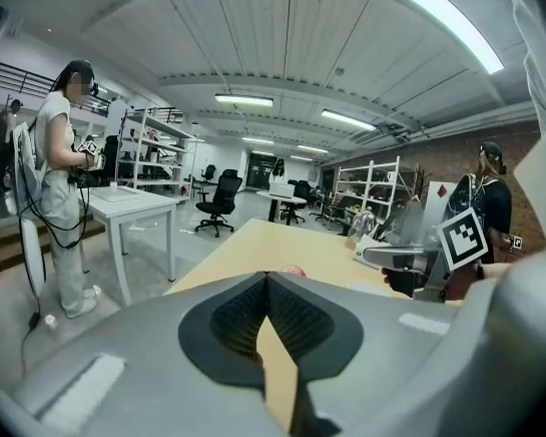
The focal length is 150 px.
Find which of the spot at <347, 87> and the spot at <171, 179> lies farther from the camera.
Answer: the spot at <171, 179>
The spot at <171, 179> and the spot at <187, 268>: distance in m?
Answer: 3.39 m
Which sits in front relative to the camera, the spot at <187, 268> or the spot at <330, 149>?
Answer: That would be the spot at <187, 268>.
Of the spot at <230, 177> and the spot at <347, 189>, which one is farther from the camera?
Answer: The spot at <347, 189> is the farther one.
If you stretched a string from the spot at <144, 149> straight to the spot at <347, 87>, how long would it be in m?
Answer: Close to 4.21 m.
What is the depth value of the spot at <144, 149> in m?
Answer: Maybe 2.43 m.
